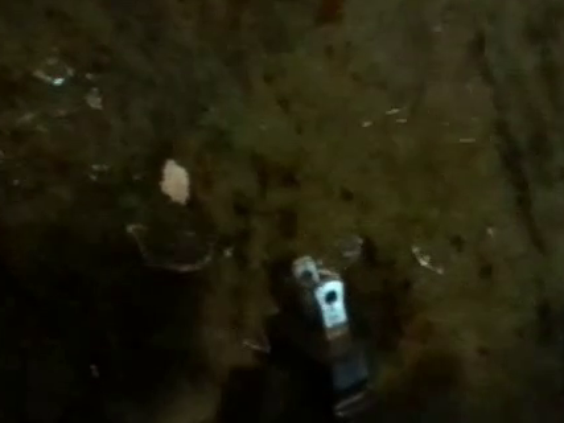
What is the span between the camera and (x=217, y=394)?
0.863ft

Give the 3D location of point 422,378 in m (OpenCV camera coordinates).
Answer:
(0.039, 0.047, 0.267)

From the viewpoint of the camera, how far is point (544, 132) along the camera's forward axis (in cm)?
25.4

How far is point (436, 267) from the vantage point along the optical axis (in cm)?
26.0

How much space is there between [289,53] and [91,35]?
0.048 m

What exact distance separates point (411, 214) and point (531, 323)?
47 millimetres

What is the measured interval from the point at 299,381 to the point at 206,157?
0.066 metres

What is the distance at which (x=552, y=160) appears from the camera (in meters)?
0.256

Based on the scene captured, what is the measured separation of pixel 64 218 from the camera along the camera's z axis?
0.820ft

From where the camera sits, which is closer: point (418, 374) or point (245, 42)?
point (245, 42)

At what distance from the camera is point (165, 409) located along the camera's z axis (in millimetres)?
263

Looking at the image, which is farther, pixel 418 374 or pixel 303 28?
pixel 418 374

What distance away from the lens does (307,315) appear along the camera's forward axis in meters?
0.247

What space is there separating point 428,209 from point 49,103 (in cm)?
9.9

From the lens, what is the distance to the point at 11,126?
9.62 inches

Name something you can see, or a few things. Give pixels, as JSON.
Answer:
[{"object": "black cable", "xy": [328, 303]}]

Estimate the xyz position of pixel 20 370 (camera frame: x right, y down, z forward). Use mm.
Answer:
(-69, 42, 258)
